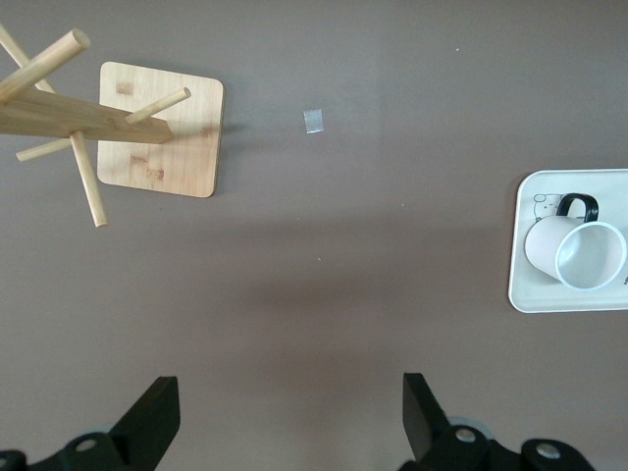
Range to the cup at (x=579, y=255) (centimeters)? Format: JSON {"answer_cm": 57.8}
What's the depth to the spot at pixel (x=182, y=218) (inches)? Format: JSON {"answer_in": 21.6}
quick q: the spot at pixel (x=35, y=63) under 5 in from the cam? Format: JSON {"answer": false}
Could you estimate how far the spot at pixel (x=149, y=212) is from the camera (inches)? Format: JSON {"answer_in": 21.5}
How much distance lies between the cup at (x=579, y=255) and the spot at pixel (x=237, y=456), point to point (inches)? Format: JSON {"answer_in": 25.2}
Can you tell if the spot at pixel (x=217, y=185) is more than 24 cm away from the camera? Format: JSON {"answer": true}
